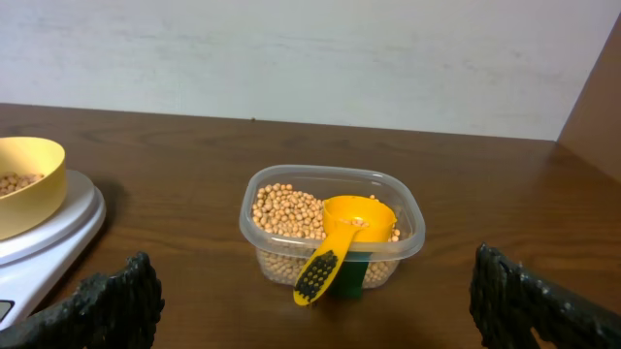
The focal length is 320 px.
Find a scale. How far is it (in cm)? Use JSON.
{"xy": [40, 252], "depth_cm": 26.6}
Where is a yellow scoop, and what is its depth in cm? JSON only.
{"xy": [359, 218], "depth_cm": 30.8}
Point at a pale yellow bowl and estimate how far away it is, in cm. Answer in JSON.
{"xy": [31, 155], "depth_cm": 30.9}
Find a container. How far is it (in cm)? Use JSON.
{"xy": [283, 252], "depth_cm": 23.8}
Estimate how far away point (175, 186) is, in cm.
40.4
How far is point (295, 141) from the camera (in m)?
0.55
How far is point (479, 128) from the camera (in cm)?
63.8
